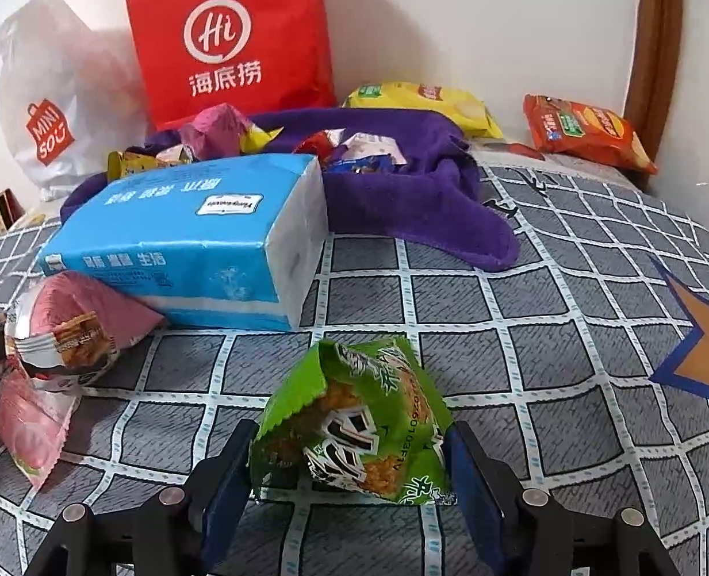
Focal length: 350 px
Judging by depth only, is point [334, 352] nearer to the viewer than the purple towel near [403, 198]? Reply YES or NO.
YES
Say how much deeper the blue tissue pack near [190, 244] sits than the crumpled green snack packet near [357, 422].
0.033 meters
Assess if the yellow chip bag near [422, 104] is at a larger distance from the camera than the puffy pink snack packet near [76, 324]. Reply YES or NO.
YES
Say the depth of the bedspread near [548, 347].
0.144 meters
distance from camera to point [191, 315]?
0.159 meters
Can you tell if point [197, 504] is more than 0.1 meters away from the camera? Reply YES or NO.
NO
Compute the depth of point [121, 556] in camera coordinates.
0.051 meters
